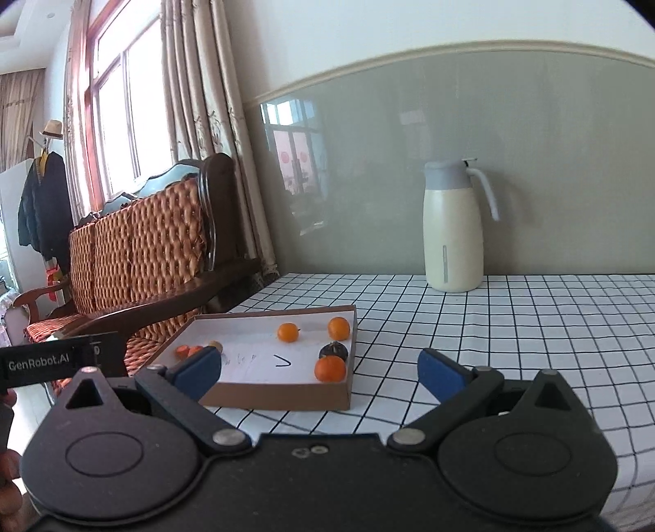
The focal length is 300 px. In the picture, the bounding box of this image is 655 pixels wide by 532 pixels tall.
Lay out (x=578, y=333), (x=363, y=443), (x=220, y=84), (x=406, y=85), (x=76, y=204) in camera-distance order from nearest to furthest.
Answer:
1. (x=363, y=443)
2. (x=578, y=333)
3. (x=406, y=85)
4. (x=220, y=84)
5. (x=76, y=204)

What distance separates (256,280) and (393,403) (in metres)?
0.698

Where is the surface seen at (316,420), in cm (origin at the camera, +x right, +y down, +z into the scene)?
(-0.5, 17.3, 34.2)

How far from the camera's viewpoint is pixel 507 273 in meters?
0.651

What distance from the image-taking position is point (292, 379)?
0.427m

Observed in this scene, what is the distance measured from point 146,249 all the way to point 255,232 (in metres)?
0.436

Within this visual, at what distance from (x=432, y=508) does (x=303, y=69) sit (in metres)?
0.947

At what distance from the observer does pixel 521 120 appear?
0.519 metres

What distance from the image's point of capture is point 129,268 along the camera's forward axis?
3.483 ft

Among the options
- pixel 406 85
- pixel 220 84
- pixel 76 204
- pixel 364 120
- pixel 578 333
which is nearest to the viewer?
pixel 578 333

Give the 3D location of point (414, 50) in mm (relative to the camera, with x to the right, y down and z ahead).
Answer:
(229, -558, 574)

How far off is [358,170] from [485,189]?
344mm

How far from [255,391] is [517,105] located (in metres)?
0.773

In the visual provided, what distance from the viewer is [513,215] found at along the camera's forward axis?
23.90 inches

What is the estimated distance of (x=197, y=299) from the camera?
70.2cm

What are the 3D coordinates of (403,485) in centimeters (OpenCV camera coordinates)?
(1.4, 3.6, 4.3)

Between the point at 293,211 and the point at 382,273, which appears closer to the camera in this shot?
the point at 382,273

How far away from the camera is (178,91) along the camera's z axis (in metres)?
0.832

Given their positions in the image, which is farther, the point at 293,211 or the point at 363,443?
the point at 293,211

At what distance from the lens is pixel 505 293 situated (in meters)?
0.553

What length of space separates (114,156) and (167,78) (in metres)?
1.029

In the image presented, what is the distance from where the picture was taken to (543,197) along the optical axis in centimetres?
55.5

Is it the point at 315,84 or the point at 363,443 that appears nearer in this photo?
the point at 363,443
